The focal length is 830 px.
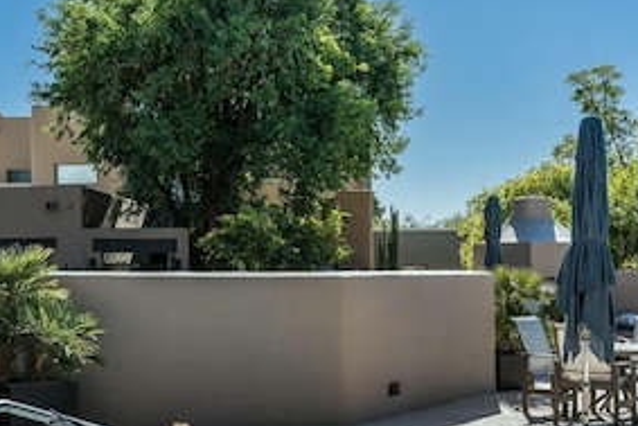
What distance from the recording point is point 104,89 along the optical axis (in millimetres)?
21313

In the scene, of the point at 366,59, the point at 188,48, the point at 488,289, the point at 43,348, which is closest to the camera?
the point at 43,348

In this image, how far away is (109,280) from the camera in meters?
8.96

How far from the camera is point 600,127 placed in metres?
9.24

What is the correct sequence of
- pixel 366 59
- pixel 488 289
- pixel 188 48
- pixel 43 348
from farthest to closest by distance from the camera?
pixel 366 59
pixel 188 48
pixel 488 289
pixel 43 348

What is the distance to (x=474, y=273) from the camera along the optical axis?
432 inches

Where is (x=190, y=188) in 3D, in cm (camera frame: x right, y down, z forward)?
(-362, -69, 2306)

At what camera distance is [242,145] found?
2139 cm

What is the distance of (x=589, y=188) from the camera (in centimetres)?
889

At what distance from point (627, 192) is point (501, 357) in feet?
54.2

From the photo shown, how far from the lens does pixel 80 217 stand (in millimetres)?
22366

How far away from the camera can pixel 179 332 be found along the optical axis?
29.2 feet

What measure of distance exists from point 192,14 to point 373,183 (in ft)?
48.5

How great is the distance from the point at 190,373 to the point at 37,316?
1.80 meters

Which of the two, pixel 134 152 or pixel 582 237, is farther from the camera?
pixel 134 152

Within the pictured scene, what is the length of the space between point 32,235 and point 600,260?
56.5 ft

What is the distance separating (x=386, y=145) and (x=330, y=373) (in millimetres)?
18092

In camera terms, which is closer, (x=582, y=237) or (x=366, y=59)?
(x=582, y=237)

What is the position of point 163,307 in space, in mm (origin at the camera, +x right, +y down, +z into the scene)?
(-1711, 1037, 8935)

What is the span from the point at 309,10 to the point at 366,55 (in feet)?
13.0

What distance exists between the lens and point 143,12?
69.3 feet

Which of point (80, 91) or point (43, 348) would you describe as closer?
point (43, 348)

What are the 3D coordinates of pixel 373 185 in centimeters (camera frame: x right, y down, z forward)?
(211, -106, 3328)
